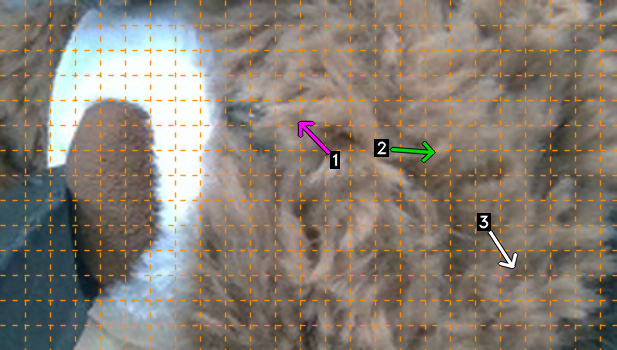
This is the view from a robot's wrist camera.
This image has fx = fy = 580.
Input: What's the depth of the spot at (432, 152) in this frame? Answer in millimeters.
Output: 79
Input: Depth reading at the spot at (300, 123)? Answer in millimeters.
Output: 80
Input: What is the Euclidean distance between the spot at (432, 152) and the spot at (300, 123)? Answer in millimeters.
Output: 18
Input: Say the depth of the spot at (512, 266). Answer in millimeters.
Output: 80
